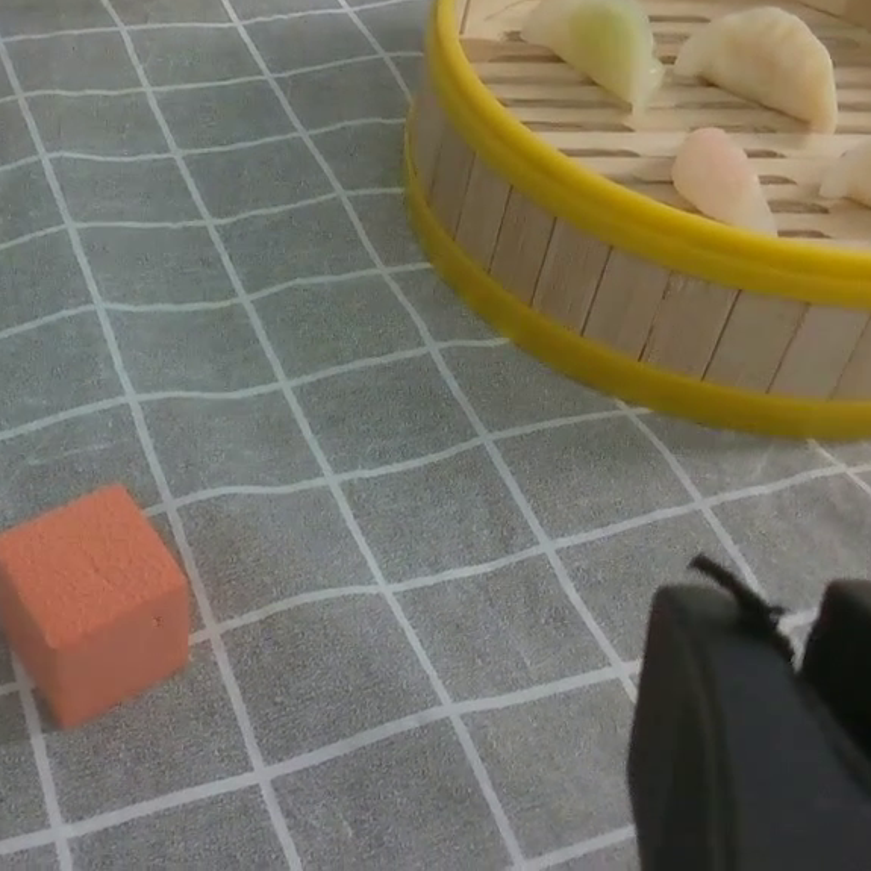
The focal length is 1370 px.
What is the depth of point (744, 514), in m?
0.396
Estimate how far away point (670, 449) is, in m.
0.407
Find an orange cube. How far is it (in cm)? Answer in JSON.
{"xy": [91, 588], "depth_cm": 31.0}
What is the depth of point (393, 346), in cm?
42.8
